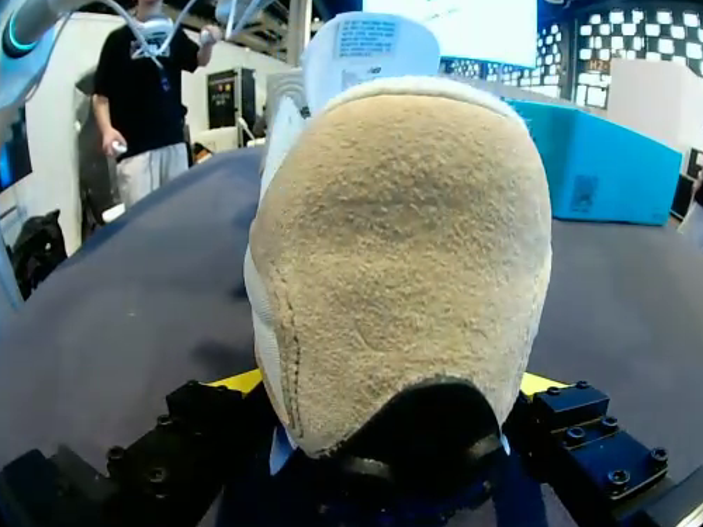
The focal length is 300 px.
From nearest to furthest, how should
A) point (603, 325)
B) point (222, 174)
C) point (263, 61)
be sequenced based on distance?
point (603, 325) → point (222, 174) → point (263, 61)

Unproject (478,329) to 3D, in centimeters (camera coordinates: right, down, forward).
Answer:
(2.7, 1.4, 5.8)

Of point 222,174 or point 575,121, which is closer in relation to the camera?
point 575,121

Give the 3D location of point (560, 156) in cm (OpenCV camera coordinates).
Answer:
(24.7, -13.1, 27.5)

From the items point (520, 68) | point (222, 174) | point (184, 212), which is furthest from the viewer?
point (520, 68)

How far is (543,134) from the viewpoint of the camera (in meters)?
0.300

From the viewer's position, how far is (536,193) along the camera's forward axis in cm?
5.7

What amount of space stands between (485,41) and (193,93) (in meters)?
4.470

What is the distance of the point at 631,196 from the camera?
0.273 meters

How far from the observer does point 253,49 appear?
466.1 cm

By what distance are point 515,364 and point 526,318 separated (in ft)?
0.040

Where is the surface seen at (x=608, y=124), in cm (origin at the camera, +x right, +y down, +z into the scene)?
(30.1, -17.2, 22.5)

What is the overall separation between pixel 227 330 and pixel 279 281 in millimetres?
122

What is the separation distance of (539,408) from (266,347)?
0.077m

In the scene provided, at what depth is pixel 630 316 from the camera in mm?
143

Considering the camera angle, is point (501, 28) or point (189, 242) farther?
point (501, 28)

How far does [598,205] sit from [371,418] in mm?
406

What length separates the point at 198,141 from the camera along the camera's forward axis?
3.789m

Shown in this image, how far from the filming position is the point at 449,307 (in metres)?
0.057

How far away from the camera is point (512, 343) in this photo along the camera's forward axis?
6.0 centimetres

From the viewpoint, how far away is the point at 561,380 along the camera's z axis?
117mm

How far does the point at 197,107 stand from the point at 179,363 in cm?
523.4

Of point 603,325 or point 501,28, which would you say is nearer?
point 603,325
